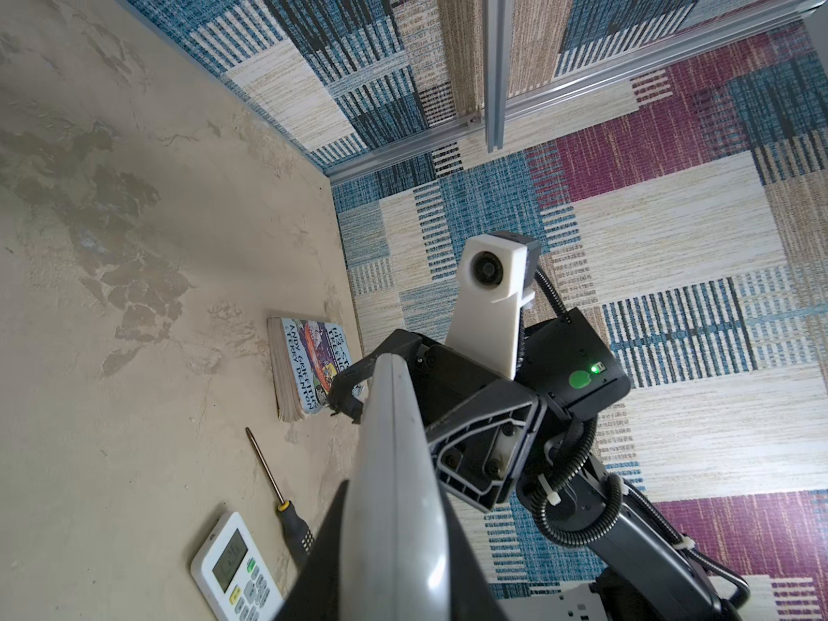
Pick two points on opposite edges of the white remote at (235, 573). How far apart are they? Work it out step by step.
Real size ~ 6.0 cm
Endpoints: (202, 591), (262, 559)
Size in pixels = sqrt((262 - 202)**2 + (591 - 559)**2) = 68 px
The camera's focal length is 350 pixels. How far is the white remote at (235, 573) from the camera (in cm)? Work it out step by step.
Depth = focal length * real size / size in pixels = 350 * 6.0 / 68 = 30.9 cm
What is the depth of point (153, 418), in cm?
29.2
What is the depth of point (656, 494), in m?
0.655
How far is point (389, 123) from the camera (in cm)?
72.8
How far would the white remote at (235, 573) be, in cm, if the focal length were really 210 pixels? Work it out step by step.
Depth = focal length * real size / size in pixels = 210 * 6.0 / 68 = 18.5 cm
